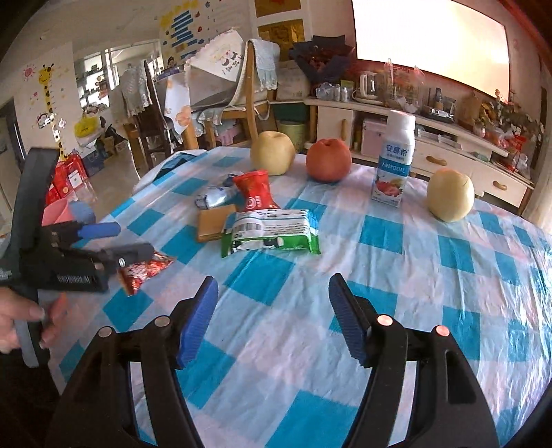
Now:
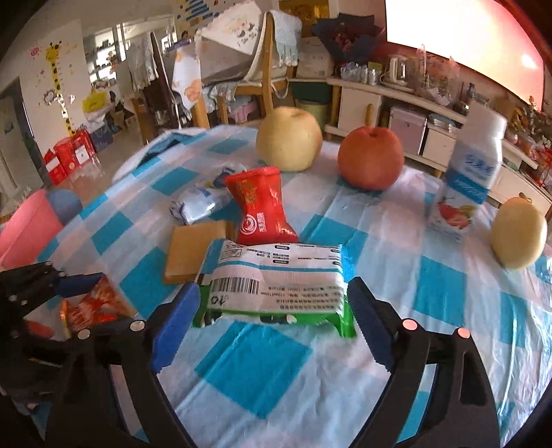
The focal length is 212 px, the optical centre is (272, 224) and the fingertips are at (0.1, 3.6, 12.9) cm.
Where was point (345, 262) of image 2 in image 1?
[311, 218]
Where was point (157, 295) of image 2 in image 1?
[193, 249]
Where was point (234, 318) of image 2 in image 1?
[248, 247]
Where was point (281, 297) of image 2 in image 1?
[274, 230]
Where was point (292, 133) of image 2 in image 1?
[274, 148]
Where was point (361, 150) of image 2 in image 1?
[320, 155]
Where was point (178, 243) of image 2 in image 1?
[204, 218]
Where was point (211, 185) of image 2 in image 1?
[221, 185]
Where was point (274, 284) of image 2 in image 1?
[269, 225]
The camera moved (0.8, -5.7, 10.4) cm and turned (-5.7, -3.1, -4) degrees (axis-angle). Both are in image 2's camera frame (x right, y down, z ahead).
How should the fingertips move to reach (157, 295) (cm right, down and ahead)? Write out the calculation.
In image 1: (193, 249)
Lens distortion: too large to triangulate
Depth by eye: about 14.6 cm
Right of the camera: about -9.3 cm
Down from the camera: about 5.7 cm
Offset = (right, down, depth) - fingertips = (-9.3, 5.7, 14.6) - (0.1, 3.6, 12.9) = (-9.4, 2.1, 1.7) cm
Between the fingers? no
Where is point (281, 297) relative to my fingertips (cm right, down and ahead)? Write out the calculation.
In image 1: (274, 230)
Lens distortion: small
Corrected for the turn = (274, 230) rotated by (5.7, 3.1, 4) degrees = (286, 209)
Parallax in y = 209 - 297 = -88 px
Pixels from centre = 209 - 224 = -15 px
Depth = (focal length * move down - pixels from centre * move ahead) / parallax = (212 * (-5.7) - (-15) * 10.4) / (-88) = (-1208.4 - (-156)) / (-88) = -1052.4 / (-88) = 12.0 cm
Right of the camera = (x - centre x) * depth / focal length = (281 - 272) * 12.0 / 212 = 0.5 cm
Down from the camera = (y - centre y) * depth / focal length = (297 - 224) * 12.0 / 212 = 4.1 cm
Offset = (right, down, depth) - fingertips = (0.5, 4.1, 12.0) - (0.1, 3.6, 12.9) = (0.4, 0.5, -0.9) cm
Between the fingers? yes
